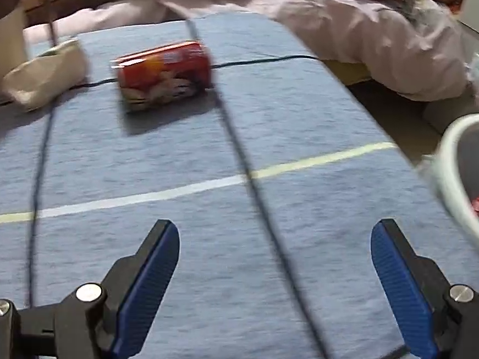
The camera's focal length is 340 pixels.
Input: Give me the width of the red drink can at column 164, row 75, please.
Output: 5.0 centimeters
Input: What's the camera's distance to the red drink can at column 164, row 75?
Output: 27.0 centimeters
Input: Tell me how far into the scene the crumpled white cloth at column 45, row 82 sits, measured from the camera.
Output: 26.2 centimeters
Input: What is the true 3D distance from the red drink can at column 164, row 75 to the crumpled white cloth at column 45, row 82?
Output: 12.3 centimeters
